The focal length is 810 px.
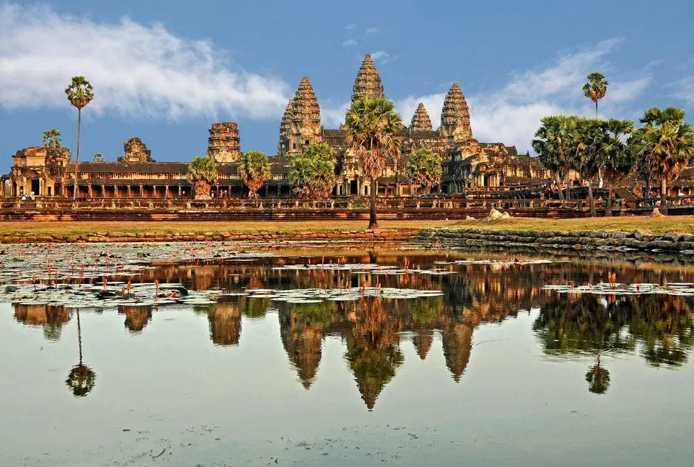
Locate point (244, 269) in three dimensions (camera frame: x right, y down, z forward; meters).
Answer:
(-2.98, 1.05, 23.66)

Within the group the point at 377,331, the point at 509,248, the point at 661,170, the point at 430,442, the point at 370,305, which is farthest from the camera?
the point at 661,170

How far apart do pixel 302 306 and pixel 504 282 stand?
6600mm

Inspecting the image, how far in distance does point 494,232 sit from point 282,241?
36.7 ft

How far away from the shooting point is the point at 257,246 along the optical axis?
124 feet

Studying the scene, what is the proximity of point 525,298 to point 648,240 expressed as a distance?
17423mm

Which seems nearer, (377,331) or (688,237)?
(377,331)

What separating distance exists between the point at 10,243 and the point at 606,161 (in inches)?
1845

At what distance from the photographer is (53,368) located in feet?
31.3

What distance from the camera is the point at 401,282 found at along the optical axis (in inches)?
772

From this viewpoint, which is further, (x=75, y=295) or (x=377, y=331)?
(x=75, y=295)

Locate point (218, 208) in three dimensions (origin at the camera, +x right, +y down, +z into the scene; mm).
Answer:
(-11161, -2178, 70812)

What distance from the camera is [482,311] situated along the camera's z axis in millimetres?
14320

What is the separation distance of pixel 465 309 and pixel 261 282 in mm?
6596

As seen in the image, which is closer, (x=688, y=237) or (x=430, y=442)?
(x=430, y=442)

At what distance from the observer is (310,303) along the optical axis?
49.5ft

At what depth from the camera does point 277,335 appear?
1165cm

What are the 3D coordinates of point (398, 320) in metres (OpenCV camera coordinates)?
(0.81, 1.38, 12.96)

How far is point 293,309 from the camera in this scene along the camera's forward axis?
14312 millimetres

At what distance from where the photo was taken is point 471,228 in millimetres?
46000

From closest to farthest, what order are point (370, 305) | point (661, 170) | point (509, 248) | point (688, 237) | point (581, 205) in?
point (370, 305) < point (688, 237) < point (509, 248) < point (661, 170) < point (581, 205)

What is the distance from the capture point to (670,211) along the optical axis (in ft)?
200

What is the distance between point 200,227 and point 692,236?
107ft
